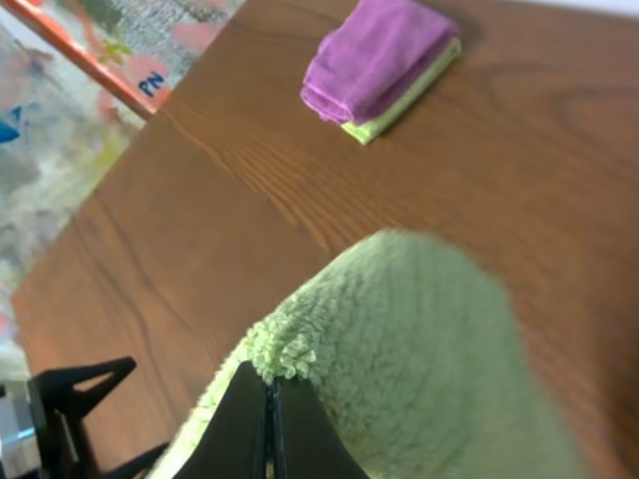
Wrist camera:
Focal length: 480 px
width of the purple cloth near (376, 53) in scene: 0.16 m.
